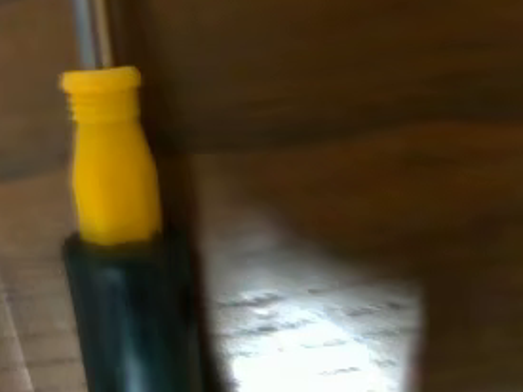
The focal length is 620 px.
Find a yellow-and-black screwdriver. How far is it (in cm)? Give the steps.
Location: (126, 255)
Edge pixels: (65, 262), (185, 245)
Apparent size = sqrt((185 - 65)^2 + (262 - 245)^2) = 121 px
True size ≈ 1.8 cm
Distance = focal length * true size / apparent size = 620 * 1.8 / 121 = 9.2 cm
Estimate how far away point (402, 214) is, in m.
0.091
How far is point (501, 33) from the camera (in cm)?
8.0
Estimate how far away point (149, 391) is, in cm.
9.1
